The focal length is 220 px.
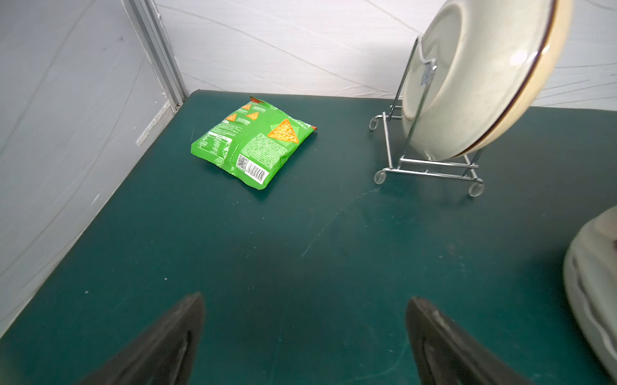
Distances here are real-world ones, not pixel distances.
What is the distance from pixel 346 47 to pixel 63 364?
501 millimetres

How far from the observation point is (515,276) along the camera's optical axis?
21.4cm

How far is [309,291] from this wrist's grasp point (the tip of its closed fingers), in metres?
0.115

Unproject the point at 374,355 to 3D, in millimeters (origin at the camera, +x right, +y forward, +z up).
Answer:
(55, 173, -126)

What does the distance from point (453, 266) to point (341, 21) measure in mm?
376

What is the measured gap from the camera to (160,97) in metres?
0.419

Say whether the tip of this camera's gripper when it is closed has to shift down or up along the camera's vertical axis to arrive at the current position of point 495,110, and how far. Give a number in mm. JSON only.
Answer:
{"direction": "up", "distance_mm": 107}

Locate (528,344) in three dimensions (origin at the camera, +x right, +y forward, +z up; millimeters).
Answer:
(185, 179, -123)

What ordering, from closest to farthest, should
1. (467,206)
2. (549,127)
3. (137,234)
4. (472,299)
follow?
(472,299) < (137,234) < (467,206) < (549,127)

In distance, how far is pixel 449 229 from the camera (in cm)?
24.7

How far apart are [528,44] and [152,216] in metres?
0.366

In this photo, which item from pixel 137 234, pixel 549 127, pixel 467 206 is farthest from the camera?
pixel 549 127

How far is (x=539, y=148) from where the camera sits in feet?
1.102

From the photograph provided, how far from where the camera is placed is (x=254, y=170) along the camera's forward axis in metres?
0.279

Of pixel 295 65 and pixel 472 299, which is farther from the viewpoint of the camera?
pixel 295 65

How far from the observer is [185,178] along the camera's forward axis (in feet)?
0.950

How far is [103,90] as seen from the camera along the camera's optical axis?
313mm

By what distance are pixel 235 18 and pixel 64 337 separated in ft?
1.436

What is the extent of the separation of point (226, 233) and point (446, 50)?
0.906 feet

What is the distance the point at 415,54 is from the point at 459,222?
0.195m

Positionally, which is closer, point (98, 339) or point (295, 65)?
point (98, 339)

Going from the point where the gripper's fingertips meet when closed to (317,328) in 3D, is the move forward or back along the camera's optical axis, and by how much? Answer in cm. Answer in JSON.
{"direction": "forward", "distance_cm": 8.9}

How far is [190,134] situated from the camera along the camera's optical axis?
0.351 meters

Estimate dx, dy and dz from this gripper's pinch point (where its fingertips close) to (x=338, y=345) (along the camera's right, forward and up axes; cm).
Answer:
(2.7, 8.2, -7.1)

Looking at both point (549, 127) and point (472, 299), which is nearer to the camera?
point (472, 299)

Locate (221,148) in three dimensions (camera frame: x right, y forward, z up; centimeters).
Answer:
(-11.7, 29.9, 5.1)

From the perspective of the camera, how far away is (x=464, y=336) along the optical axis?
0.064m
